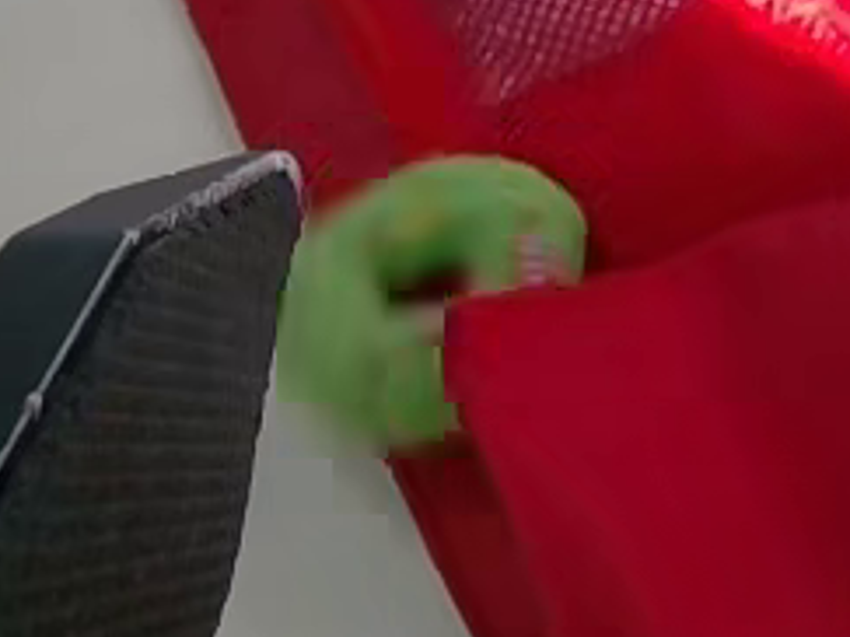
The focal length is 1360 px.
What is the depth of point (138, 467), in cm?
7.1
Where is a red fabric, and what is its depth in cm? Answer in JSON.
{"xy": [687, 8], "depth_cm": 34.3}
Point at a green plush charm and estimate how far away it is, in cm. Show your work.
Location: (445, 229)
Edges: (315, 408), (516, 161)
Apparent span = √((516 − 315)² + (408 − 161)²) = 318 px
Real span ≈ 6.4 cm
Depth = focal length × real span / apparent span = 1360 × 6.4 / 318 = 27.4 cm
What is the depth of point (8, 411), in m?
0.06
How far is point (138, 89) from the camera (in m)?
0.35
